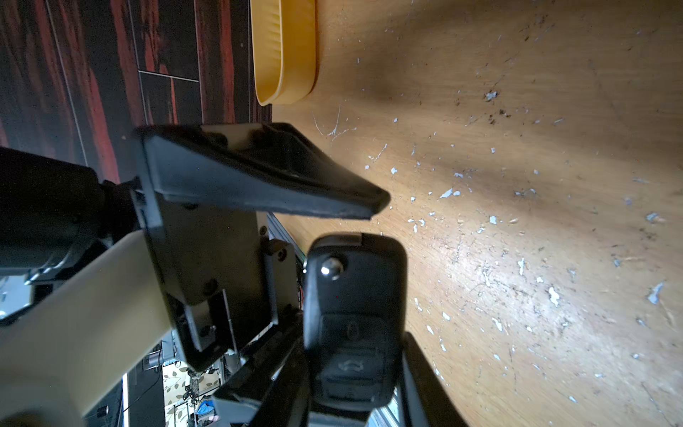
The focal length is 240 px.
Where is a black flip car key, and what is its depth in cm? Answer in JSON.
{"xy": [354, 288], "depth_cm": 7.2}
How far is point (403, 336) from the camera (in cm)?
7.6
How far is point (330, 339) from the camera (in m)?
0.07
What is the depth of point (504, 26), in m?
0.17
